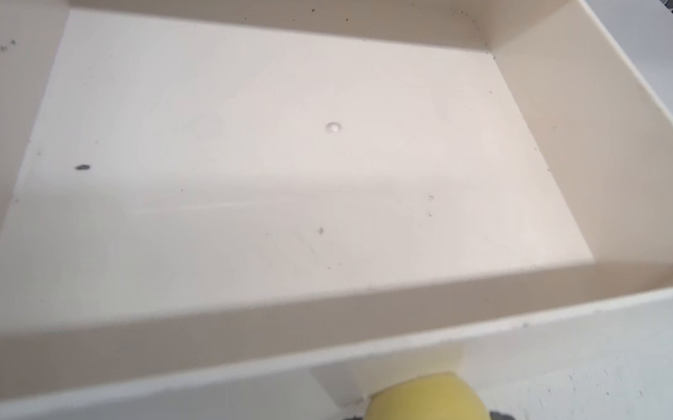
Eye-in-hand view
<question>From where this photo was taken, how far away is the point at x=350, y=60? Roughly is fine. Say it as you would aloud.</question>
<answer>one hundred eighty-eight millimetres</answer>
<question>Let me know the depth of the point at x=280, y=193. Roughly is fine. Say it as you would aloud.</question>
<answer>one hundred forty-seven millimetres</answer>
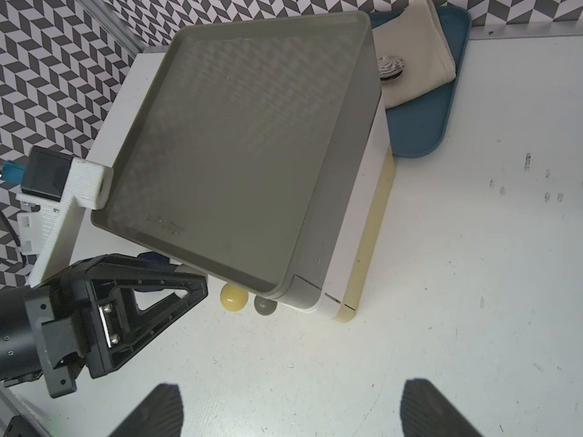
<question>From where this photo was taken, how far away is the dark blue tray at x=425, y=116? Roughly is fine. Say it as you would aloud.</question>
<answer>four hundred sixteen millimetres</answer>
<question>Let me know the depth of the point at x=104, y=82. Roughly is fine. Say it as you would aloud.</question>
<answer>six hundred ninety-nine millimetres</answer>
